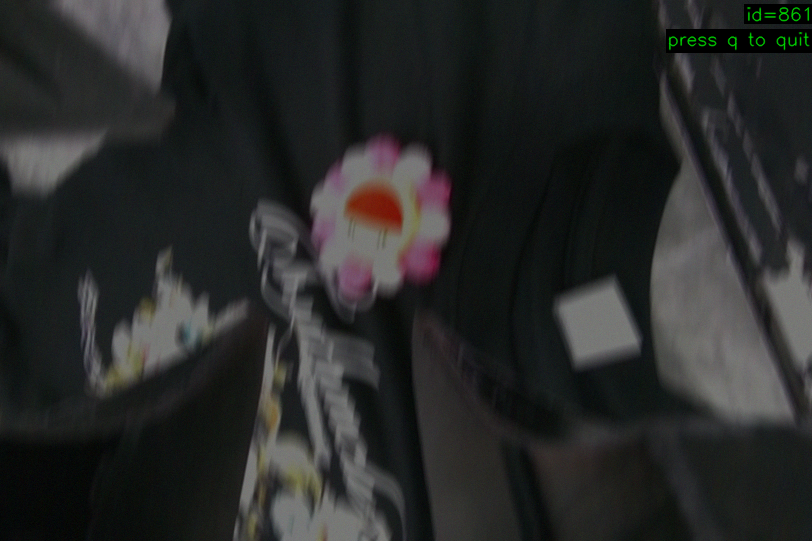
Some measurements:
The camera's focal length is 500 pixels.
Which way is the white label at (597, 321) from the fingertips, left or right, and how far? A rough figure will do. right: 4 in
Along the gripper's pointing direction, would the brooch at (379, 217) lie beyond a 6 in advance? no
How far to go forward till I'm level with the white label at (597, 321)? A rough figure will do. 1 in
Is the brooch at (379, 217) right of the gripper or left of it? right
